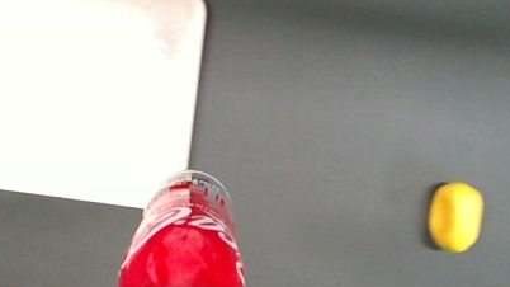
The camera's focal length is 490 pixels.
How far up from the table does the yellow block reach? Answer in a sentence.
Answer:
Its top is 1.7 in up.
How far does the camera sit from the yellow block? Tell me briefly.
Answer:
Close to 21.9 in.
